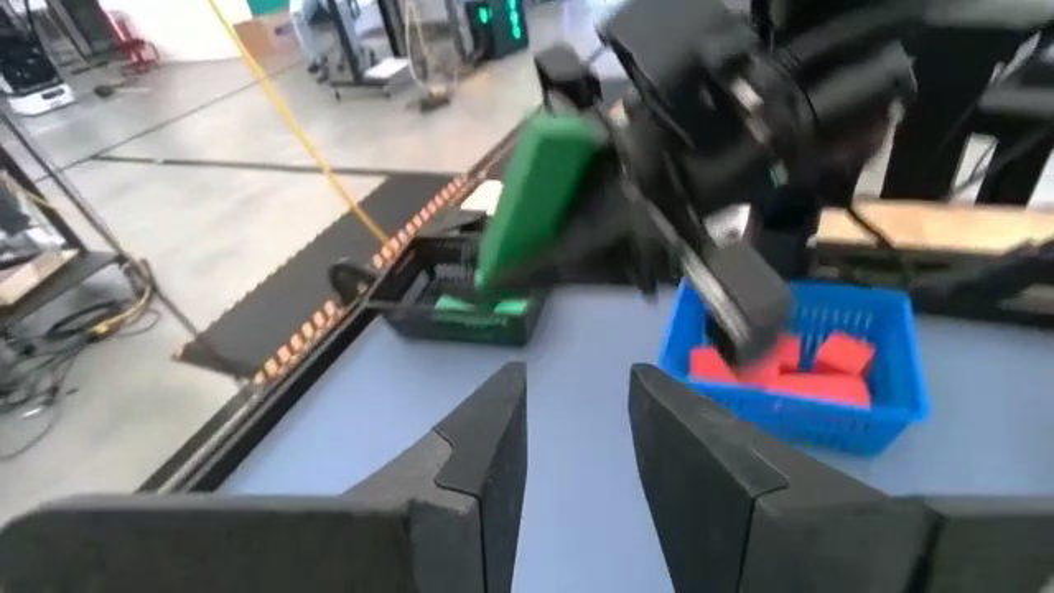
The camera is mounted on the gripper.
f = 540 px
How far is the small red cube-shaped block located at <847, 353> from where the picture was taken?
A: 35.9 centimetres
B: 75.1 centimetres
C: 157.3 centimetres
A
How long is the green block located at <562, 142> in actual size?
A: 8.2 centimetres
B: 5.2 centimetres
A
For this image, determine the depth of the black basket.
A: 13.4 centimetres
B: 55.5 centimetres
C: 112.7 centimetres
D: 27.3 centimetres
B
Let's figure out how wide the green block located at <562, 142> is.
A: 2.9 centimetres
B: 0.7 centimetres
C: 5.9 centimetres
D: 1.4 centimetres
A
